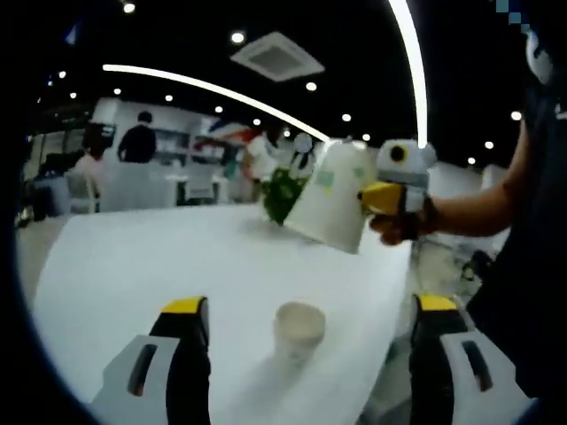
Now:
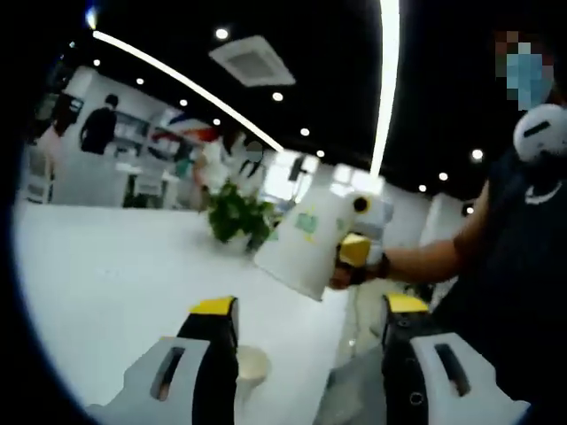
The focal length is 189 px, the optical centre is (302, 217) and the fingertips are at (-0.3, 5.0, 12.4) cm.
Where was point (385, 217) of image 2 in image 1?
[425, 161]
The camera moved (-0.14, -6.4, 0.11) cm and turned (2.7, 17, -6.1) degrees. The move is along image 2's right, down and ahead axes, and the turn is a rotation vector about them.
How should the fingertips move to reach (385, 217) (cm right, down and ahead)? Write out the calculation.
Match in image 1: (425, 161)
Lens distortion: too large to triangulate
Estimated depth ≈ 26.5 cm
Right of the camera ≈ 12.5 cm
Down from the camera ≈ -0.1 cm
Offset = (right, down, depth) − fingertips = (12.5, -0.1, 26.5) − (-0.3, 5.0, 12.4) = (12.8, -5.1, 14.1) cm
Would the fingertips close on that exact spot? no
